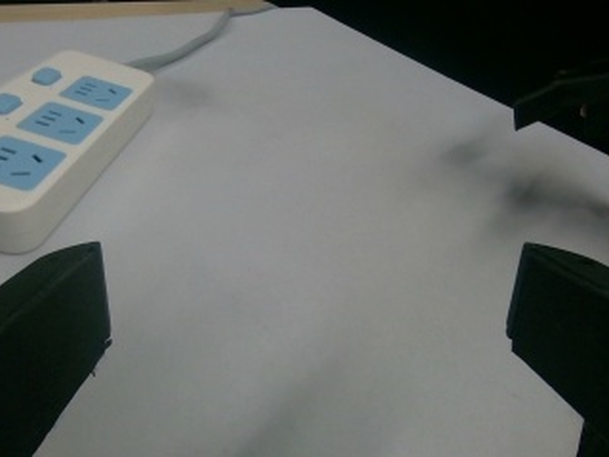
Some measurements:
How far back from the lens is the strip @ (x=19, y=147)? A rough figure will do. 19 cm
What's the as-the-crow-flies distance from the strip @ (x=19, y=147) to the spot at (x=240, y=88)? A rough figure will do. 22 cm
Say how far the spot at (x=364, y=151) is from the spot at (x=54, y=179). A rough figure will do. 25 cm
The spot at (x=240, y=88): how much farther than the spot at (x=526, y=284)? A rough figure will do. 29 cm
